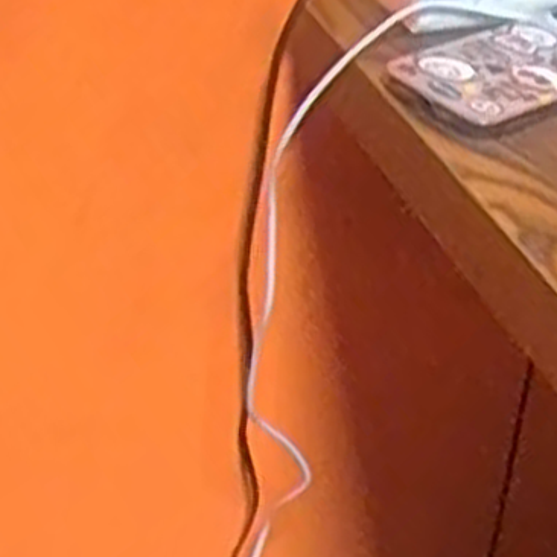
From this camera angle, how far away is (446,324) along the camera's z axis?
2.624ft

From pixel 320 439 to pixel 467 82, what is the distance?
0.367m

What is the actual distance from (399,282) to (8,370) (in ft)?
0.915

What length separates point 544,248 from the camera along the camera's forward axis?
0.440 meters

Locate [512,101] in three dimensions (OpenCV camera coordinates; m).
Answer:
(0.103, -0.078, 0.508)

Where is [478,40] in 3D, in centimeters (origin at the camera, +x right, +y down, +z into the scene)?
(9.6, -11.4, 54.9)

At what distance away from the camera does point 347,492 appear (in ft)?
2.856

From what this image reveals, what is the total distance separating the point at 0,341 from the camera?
31.38 inches

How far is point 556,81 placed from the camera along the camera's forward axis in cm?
52.2

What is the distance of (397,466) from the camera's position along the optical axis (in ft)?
2.893

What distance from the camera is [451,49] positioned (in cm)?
53.8

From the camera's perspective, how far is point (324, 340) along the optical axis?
0.772 meters

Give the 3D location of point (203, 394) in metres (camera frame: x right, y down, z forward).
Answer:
(-0.055, 0.084, 0.854)

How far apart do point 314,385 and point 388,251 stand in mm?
119

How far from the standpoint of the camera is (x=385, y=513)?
909mm
